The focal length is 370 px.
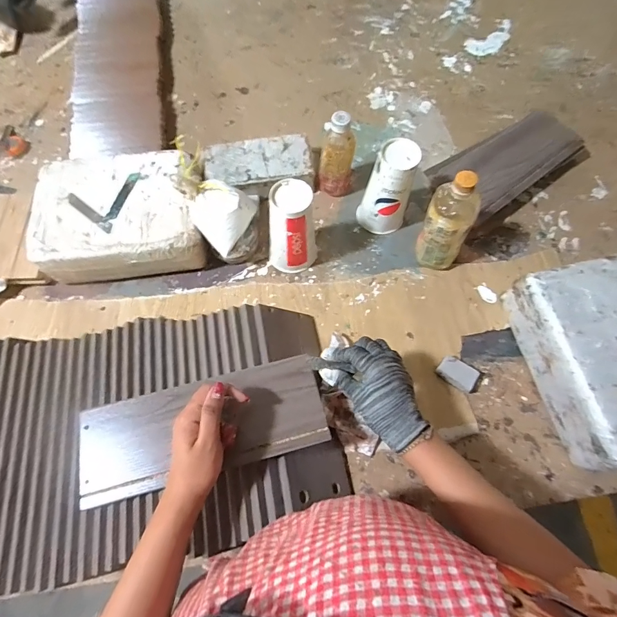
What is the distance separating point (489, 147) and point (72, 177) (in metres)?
0.782

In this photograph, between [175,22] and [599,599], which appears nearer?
[599,599]

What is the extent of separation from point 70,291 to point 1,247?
150 millimetres

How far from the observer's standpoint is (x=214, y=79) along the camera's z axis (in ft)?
2.798

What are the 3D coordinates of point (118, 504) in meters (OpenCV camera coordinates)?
(-0.227, 0.234, 0.447)

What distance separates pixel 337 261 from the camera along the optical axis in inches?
28.16

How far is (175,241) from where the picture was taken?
0.610 metres

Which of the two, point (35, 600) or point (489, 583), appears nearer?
point (489, 583)

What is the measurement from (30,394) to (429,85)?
99.2cm

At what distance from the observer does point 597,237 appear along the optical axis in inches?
29.21

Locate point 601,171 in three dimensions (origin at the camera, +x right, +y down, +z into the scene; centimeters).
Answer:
(63.7, -29.7, 81.3)

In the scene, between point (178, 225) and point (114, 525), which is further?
point (178, 225)

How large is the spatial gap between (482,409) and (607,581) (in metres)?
0.302

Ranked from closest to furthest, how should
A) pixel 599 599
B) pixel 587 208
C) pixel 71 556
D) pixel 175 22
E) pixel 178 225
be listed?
pixel 599 599
pixel 71 556
pixel 178 225
pixel 587 208
pixel 175 22

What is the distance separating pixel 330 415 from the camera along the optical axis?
556mm

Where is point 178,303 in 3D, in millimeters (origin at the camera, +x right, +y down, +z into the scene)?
(-235, -10, 674)

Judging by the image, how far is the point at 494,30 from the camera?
37.36 inches

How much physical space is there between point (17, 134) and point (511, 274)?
3.467 ft

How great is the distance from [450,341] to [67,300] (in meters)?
0.685

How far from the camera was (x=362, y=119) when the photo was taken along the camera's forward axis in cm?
83.6

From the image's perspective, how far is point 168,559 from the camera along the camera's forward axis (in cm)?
36.5

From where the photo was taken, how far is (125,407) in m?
0.488

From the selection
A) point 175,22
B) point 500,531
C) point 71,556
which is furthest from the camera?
point 175,22
